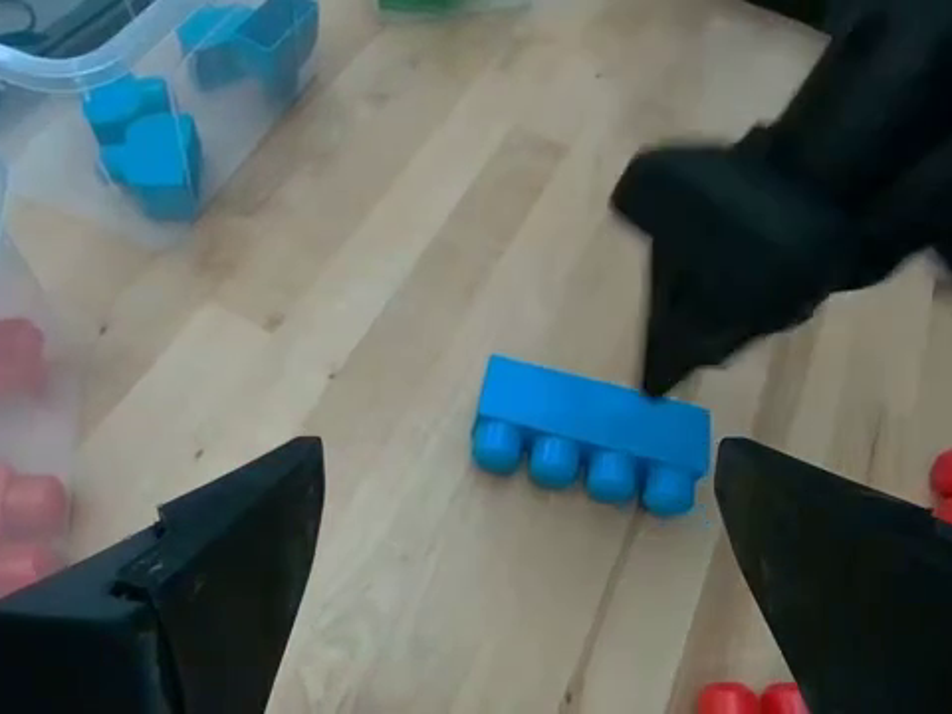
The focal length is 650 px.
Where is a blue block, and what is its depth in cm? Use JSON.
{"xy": [133, 98], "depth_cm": 34.0}
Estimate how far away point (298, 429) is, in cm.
36.8
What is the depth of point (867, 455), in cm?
39.7
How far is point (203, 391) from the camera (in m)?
0.373
